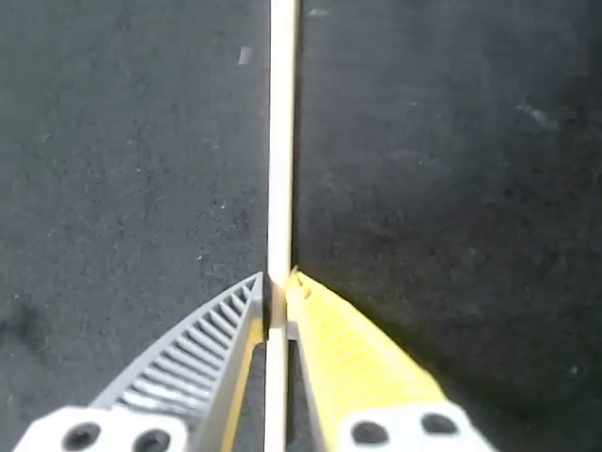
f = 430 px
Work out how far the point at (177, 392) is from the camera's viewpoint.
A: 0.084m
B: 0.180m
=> A
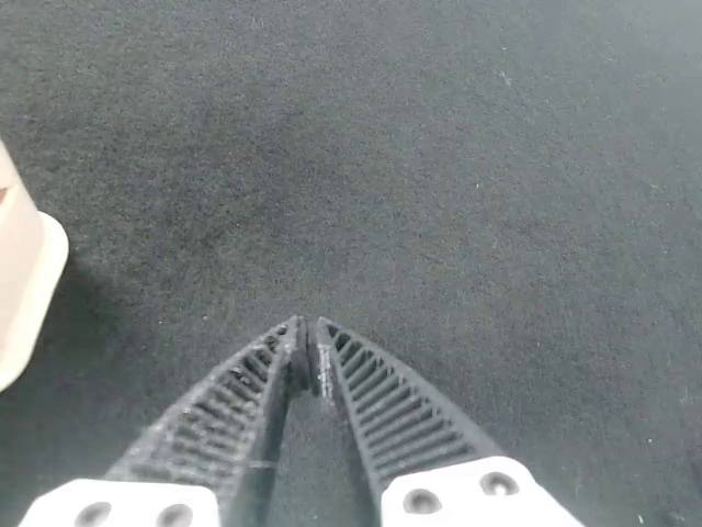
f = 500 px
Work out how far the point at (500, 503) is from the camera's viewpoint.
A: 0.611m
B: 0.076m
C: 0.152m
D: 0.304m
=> B
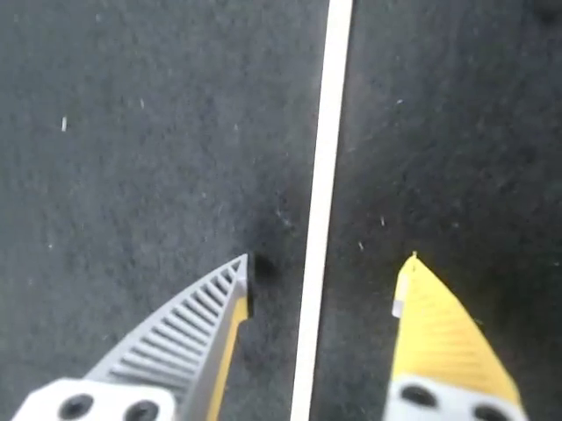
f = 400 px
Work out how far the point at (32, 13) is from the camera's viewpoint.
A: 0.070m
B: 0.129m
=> B
